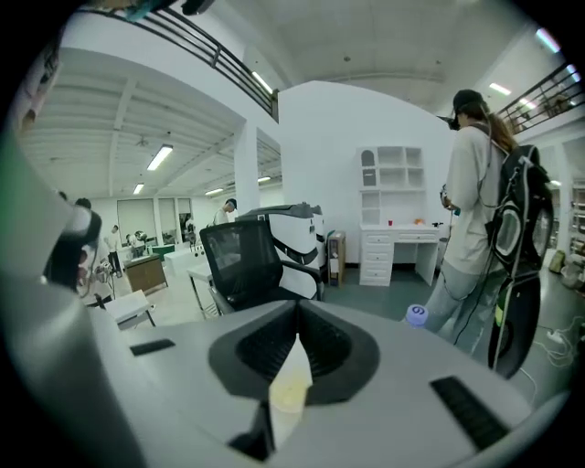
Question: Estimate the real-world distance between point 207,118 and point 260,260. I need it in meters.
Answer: 2.262 m

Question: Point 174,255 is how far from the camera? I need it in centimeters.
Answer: 254.5 cm

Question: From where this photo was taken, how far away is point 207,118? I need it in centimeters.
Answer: 147.5 cm

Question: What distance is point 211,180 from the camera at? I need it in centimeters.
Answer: 437.5 cm

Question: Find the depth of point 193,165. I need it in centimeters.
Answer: 264.8 cm

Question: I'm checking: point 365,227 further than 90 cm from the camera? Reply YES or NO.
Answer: YES

